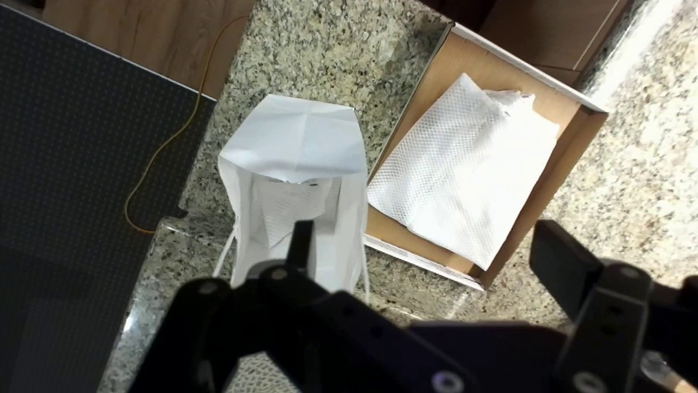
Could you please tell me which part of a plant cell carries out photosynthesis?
The chloroplast
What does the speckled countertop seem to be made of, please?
It seems to be made of granite or a similar speckled stone.
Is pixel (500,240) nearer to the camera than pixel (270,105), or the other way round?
Pixel (270,105)
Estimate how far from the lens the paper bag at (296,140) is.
Approximately 42.0 cm
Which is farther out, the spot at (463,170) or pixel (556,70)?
Pixel (556,70)
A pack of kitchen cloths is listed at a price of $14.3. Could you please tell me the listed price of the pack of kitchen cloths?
$14.3
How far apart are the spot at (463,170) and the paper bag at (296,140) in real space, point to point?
Approximately 36.8 cm
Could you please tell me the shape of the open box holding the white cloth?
Rectangular
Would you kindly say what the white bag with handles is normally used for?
Carrying items
